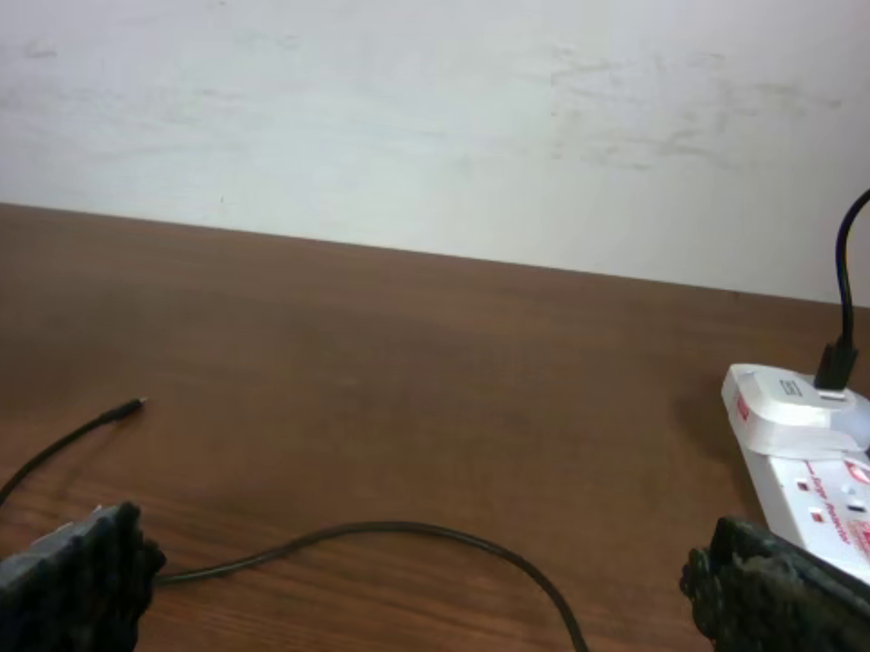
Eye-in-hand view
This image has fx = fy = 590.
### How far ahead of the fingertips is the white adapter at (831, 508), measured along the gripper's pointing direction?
16.3 centimeters

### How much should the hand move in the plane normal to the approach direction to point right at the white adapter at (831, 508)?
right 20.5 centimeters and down 14.0 centimeters

